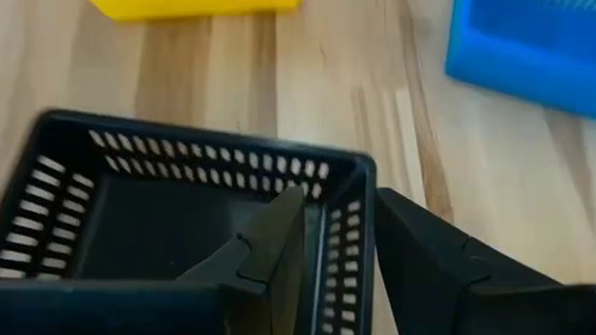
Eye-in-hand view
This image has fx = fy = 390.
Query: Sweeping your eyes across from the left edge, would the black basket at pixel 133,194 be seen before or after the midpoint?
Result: Before
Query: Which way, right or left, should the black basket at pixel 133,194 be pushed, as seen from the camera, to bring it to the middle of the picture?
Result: Right
